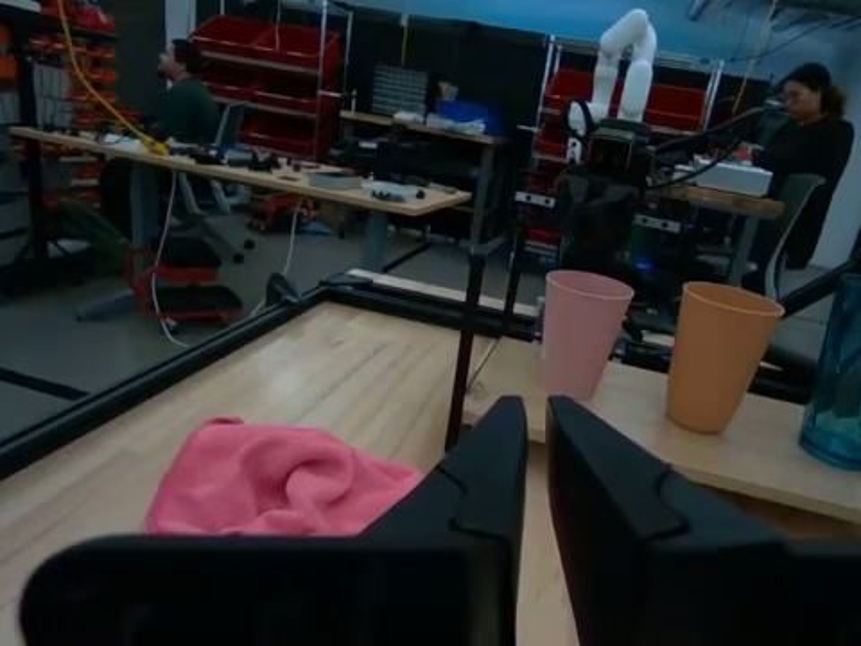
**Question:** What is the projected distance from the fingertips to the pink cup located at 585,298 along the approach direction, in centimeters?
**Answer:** 38.9

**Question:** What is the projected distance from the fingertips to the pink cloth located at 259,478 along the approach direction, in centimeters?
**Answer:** 24.3

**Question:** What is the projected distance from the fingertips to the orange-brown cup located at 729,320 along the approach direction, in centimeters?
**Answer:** 35.7

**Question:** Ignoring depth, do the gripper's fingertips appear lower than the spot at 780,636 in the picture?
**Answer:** No

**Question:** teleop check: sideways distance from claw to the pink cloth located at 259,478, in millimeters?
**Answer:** left by 172

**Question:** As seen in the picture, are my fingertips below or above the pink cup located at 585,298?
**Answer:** Below

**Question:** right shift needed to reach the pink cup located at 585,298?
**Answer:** Yes

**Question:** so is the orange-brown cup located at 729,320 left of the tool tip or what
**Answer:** No

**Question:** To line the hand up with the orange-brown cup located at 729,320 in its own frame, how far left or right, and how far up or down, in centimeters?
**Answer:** right by 18.4, then down by 10.1

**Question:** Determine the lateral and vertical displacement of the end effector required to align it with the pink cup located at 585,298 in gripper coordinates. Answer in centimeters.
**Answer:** right by 7.0, then down by 9.2

